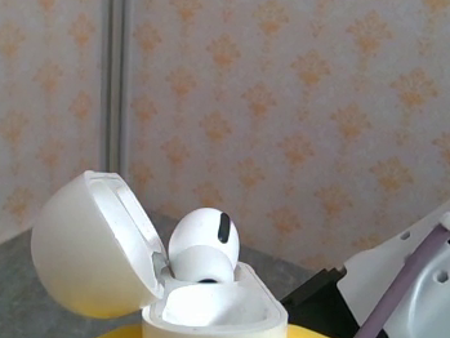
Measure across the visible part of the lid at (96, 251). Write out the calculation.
Real span ≈ 1.9 cm
Opposite edges: (64, 187), (127, 313)
Apparent span = √((127 − 64)² + (313 − 187)²) = 141 px
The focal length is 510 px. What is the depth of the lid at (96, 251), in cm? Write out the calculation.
Depth = focal length × real span ÷ apparent span = 510 × 1.9 ÷ 141 = 6.9 cm
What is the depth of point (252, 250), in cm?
78.1
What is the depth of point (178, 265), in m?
0.088
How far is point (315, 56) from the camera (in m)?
0.708
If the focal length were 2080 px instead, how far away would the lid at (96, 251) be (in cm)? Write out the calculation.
Depth = focal length × real span ÷ apparent span = 2080 × 1.9 ÷ 141 = 28.0 cm
